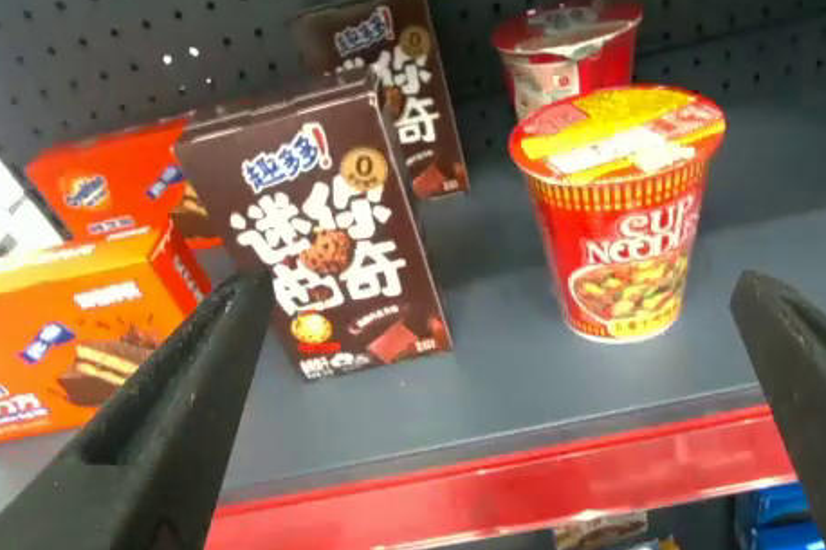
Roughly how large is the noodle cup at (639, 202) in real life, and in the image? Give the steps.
Actual size: about 12.1 cm
Endpoints: (602, 90), (677, 316)
Size in the image = sqrt((677 - 602)^2 + (316 - 90)^2) = 238 px
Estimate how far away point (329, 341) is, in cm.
31.2
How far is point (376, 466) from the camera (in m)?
0.281
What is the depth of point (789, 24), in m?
0.450
